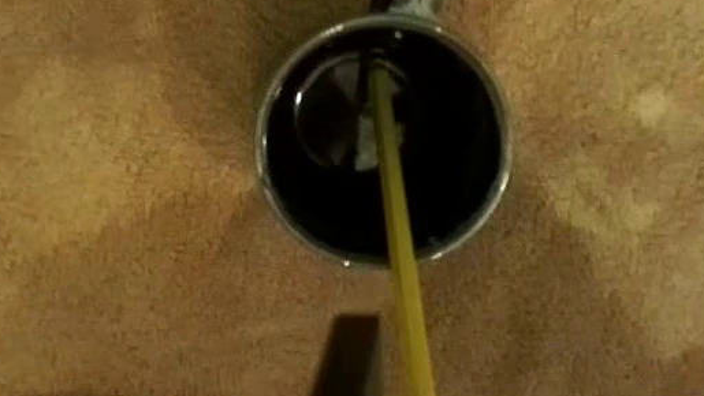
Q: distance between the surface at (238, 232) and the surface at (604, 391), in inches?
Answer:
about 6.4in
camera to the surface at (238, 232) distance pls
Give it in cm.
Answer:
about 37.7cm
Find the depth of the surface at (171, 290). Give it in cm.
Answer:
about 37.8cm
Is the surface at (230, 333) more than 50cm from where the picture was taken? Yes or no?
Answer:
no
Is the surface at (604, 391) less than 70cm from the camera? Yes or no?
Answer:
yes
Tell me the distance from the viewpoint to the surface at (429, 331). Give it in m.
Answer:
about 0.389m
